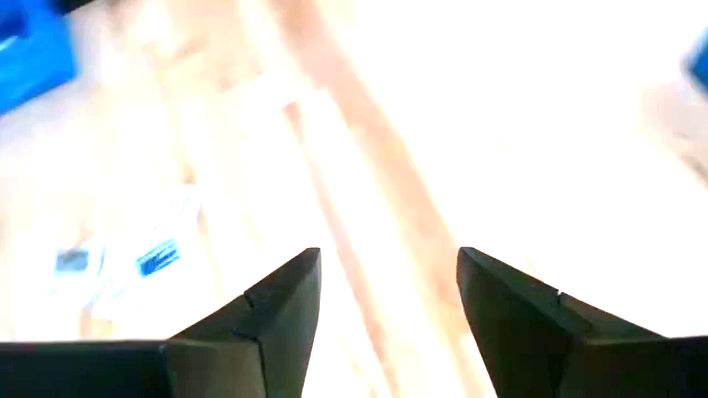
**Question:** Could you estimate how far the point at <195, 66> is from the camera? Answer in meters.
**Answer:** 0.35m

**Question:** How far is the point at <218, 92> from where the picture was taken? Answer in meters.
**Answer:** 0.33m

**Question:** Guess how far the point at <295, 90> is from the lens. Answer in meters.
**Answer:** 0.32m

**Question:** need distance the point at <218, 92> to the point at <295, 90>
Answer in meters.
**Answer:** 0.07m

